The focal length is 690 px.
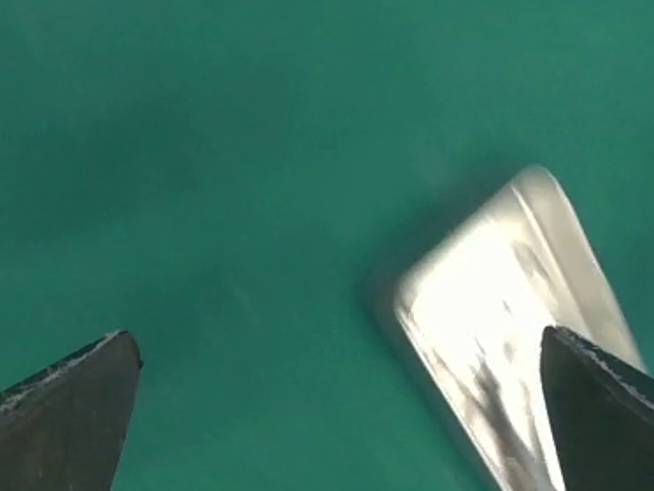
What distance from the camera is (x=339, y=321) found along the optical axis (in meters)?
0.259

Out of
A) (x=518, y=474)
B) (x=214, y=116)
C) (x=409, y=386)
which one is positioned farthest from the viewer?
(x=518, y=474)

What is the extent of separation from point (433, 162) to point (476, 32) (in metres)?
0.053

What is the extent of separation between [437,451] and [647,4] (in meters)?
0.218

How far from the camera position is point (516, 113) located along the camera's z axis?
0.898 ft

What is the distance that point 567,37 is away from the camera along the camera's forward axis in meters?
0.277

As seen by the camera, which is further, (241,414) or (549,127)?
(549,127)

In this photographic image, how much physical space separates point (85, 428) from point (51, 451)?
13 millimetres

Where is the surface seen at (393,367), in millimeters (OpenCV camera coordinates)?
(27, 49, 273)

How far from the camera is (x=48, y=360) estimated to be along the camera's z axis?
8.61 inches

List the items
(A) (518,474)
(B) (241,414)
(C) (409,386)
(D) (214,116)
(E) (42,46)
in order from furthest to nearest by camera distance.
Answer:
(A) (518,474), (C) (409,386), (B) (241,414), (D) (214,116), (E) (42,46)

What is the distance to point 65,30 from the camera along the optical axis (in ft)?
0.661

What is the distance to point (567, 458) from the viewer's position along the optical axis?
0.127 meters

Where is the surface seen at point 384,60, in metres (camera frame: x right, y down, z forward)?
(0.021, -0.067, 0.245)

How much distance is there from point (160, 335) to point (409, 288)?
9.6 cm

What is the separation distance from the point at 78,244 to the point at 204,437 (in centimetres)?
8.1

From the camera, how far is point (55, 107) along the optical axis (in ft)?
0.671

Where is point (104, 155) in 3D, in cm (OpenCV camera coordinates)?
(-6.8, -2.8, 21.3)

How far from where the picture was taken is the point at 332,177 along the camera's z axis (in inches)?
9.67

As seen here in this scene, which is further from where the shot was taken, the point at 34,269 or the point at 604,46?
the point at 604,46

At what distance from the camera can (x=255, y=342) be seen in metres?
0.246

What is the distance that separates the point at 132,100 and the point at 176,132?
0.016m

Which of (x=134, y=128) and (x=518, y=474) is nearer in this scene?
(x=134, y=128)
